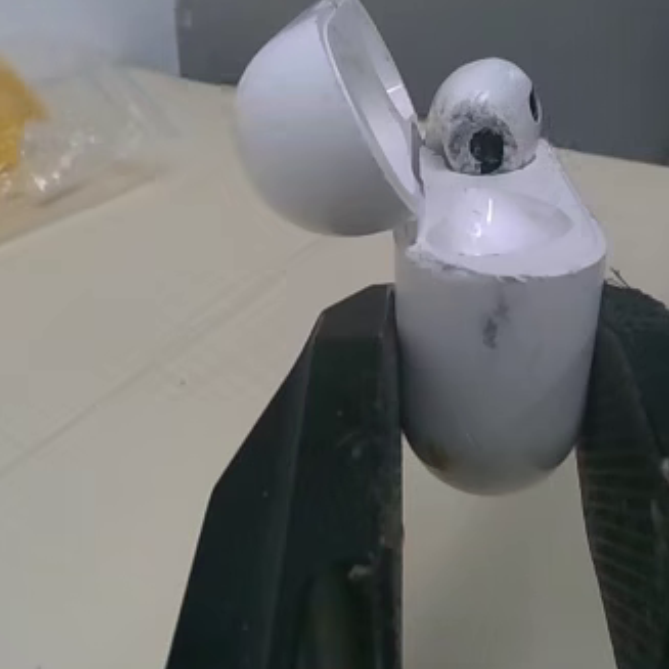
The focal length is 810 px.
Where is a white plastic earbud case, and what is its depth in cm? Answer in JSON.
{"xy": [502, 252], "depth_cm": 7.2}
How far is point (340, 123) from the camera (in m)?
0.072
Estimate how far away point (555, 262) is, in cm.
7.2
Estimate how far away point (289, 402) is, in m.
0.070
